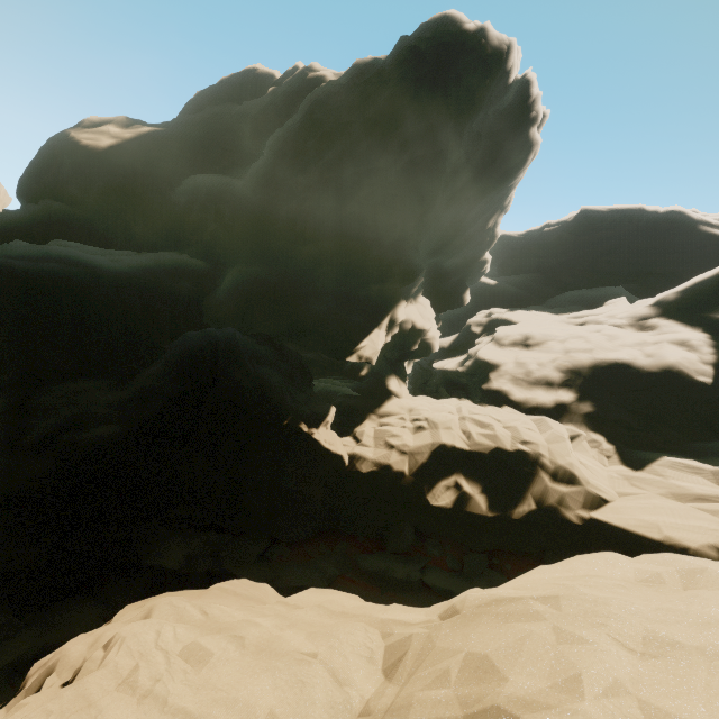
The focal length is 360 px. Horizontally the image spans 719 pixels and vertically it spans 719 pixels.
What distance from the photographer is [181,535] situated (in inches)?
651

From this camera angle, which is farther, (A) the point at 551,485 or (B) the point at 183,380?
(A) the point at 551,485

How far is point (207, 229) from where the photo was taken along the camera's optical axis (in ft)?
86.1

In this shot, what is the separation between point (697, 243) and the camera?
43125mm

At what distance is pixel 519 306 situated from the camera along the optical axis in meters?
45.9

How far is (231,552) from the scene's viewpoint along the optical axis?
16562 millimetres

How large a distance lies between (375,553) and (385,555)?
51 cm

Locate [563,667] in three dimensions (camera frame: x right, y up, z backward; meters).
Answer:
(1.97, -2.98, -3.47)

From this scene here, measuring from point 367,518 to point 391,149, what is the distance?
21.5m

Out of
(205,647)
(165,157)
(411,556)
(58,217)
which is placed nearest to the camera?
(205,647)

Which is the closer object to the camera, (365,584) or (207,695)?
(207,695)

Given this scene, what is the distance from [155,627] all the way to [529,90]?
3619 centimetres

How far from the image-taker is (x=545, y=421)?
19.9 meters

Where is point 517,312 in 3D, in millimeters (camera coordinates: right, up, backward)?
(15463, 4567, -35219)

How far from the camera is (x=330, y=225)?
23.5 metres

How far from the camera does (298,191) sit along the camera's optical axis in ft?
79.0

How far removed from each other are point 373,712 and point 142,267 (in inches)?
868

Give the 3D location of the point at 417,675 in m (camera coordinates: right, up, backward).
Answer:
(0.67, -3.65, -4.15)

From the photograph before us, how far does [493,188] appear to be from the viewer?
28156 mm

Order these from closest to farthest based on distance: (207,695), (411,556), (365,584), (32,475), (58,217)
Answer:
(207,695) → (32,475) → (365,584) → (411,556) → (58,217)

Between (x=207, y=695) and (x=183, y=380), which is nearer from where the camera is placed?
(x=207, y=695)

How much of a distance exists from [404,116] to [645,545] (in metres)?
24.9

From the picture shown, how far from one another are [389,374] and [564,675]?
19551mm
